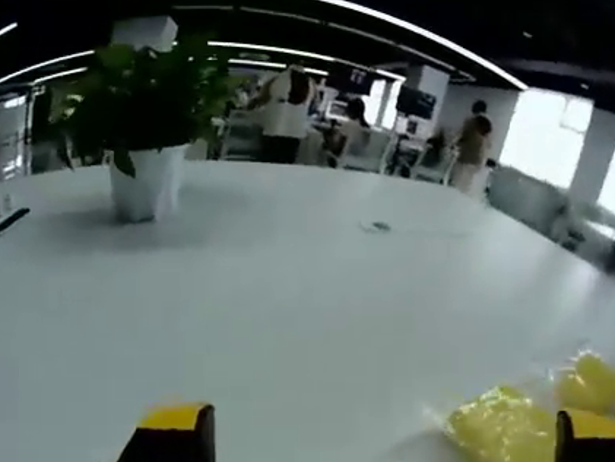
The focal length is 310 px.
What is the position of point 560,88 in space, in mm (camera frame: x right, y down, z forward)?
(4006, -2660, 3541)

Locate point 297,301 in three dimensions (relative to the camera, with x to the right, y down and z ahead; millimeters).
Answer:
(-13, 79, 346)

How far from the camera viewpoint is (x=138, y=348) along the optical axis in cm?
24.3

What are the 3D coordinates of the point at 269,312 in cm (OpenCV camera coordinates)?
(-4.3, 8.5, 32.2)

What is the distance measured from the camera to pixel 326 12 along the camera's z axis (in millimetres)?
4112

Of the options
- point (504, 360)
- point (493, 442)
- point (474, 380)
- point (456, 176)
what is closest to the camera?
point (493, 442)

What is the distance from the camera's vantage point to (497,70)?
12.891 ft

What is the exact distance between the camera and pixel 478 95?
529.2cm

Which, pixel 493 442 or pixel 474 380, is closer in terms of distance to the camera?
pixel 493 442

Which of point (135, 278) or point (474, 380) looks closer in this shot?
point (474, 380)

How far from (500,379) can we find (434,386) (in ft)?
0.267

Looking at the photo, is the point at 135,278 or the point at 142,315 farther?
the point at 135,278

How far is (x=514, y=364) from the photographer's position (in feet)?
0.864

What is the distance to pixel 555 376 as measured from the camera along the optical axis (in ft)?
0.786

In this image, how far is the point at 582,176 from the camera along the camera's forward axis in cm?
330.9

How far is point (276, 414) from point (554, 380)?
0.302 meters

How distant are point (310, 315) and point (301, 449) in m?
0.161

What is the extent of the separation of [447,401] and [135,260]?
0.411 metres

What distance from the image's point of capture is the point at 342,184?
0.930m

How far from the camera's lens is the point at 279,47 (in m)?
5.769

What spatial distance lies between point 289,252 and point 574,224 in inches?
94.65

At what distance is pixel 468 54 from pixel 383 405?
5.152 meters

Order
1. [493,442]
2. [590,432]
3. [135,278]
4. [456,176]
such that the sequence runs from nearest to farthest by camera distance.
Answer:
[590,432] < [493,442] < [135,278] < [456,176]
